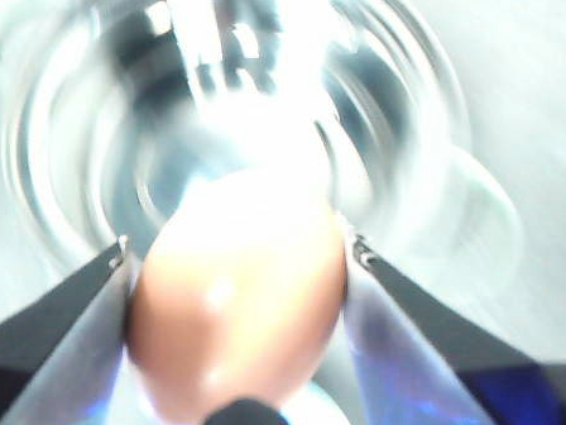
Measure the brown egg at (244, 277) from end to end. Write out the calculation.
Physical size ≈ 5.2 cm
Edge pixels: (188, 424), (283, 180)
Size in the image = √((283 − 188)² + (424 − 180)²) = 262 px
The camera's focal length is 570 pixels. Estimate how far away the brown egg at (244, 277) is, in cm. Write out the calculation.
Depth = focal length × physical size ÷ size in the image = 570 × 5.2 ÷ 262 = 11.3 cm
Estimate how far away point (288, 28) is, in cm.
34.9
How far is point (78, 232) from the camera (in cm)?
29.8
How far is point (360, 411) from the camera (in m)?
0.367
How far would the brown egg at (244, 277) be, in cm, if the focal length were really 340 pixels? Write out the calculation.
Depth = focal length × physical size ÷ size in the image = 340 × 5.2 ÷ 262 = 6.7 cm
